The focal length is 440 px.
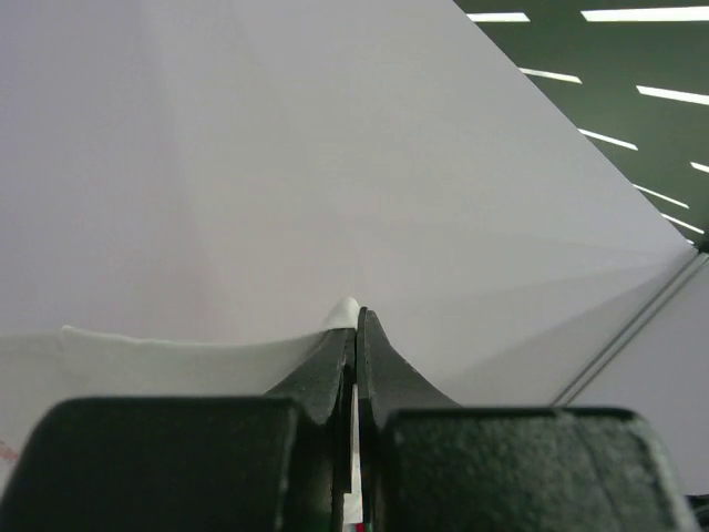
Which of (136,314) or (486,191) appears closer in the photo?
(136,314)

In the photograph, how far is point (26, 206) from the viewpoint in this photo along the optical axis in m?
0.522

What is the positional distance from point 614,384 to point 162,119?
3.306 feet

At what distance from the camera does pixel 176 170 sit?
21.65 inches

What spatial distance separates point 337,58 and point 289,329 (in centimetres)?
41.5

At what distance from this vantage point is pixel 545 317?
87.4 centimetres

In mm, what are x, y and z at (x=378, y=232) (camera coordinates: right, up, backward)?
(27, 55, -674)

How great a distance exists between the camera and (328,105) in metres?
0.563

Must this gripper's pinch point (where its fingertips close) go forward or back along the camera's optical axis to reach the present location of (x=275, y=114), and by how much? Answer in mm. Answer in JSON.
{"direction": "forward", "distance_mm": 402}

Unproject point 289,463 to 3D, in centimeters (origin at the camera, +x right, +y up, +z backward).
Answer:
(-0.6, -1.6, -3.5)

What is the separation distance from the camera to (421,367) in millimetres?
844

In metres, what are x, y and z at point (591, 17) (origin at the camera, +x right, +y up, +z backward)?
(1.391, 1.513, -2.591)

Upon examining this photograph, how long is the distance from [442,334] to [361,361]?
0.738 meters

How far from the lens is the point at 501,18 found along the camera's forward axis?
10.511 feet

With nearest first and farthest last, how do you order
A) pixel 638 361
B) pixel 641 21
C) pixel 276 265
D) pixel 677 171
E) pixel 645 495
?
1. pixel 645 495
2. pixel 276 265
3. pixel 638 361
4. pixel 641 21
5. pixel 677 171

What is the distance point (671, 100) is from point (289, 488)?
3.497 m

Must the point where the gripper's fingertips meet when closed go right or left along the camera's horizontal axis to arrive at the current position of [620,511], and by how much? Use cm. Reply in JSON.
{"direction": "right", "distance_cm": 1.9}

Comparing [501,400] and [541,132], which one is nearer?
[541,132]

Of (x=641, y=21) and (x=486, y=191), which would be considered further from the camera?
(x=641, y=21)

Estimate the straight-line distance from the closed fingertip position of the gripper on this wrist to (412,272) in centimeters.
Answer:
58.6

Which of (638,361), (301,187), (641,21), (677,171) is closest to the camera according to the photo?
(301,187)

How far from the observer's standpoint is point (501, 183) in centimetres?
69.3

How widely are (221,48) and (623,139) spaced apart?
3916 mm

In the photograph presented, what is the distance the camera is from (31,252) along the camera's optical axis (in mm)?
549

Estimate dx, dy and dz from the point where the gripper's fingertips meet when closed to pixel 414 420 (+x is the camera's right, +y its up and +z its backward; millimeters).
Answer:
(6, 7, 116)

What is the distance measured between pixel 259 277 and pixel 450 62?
405 mm

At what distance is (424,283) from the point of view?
0.747 meters
